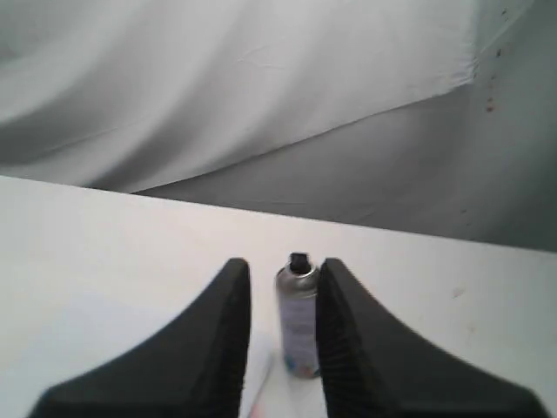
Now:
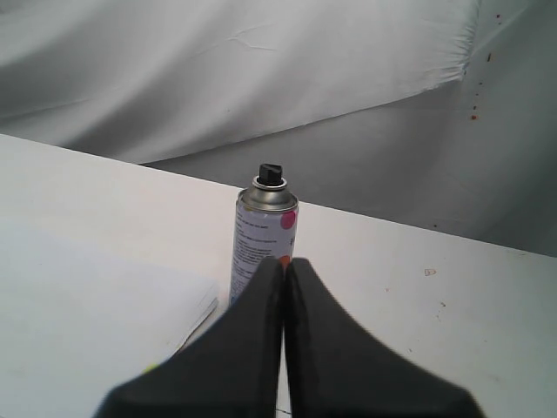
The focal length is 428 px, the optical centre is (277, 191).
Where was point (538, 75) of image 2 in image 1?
[550, 64]
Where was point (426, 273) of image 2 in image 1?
[454, 295]
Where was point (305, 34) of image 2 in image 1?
[311, 49]
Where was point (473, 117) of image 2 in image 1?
[489, 109]
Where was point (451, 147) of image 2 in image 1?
[468, 141]
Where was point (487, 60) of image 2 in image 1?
[497, 55]
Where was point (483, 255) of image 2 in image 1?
[504, 267]
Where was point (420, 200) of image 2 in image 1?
[443, 192]
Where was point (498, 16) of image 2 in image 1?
[504, 12]
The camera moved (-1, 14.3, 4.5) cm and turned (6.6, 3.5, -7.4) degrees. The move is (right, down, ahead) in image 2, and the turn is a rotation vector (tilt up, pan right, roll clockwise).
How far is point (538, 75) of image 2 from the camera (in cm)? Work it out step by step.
Match in image 1: (550, 64)
Lens distortion: small
Without the rotation = (550, 64) rotated by (-6.6, -3.5, 7.4) degrees = (519, 152)
Parallax in y = 152 - 75 = 77 px
Pixels from centre = 152 - 191 = -39 px
Depth = (focal length · move down - pixels from centre · move ahead) / parallax = (428 · 14.3 - (-39) · 4.5) / 77 = (6120.4 - (-175.5)) / 77 = 6295.9 / 77 = 81.8 cm
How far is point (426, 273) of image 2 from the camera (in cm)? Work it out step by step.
Match in image 1: (454, 295)
Lens distortion: small
Without the rotation = (454, 295) rotated by (-6.6, -3.5, 7.4) degrees = (412, 367)
Parallax in y = 367 - 273 = 94 px
Pixels from centre = 367 - 191 = 176 px
Depth = (focal length · move down - pixels from centre · move ahead) / parallax = (428 · 14.3 - 176 · 4.5) / 94 = (6120.4 - 792) / 94 = 5328.4 / 94 = 56.7 cm
